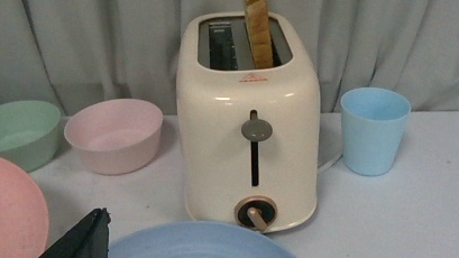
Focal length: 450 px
the light blue cup at (375, 130) width estimate - 6.6 cm.
physical length of the light blue cup at (375, 130) - 10.2 cm.
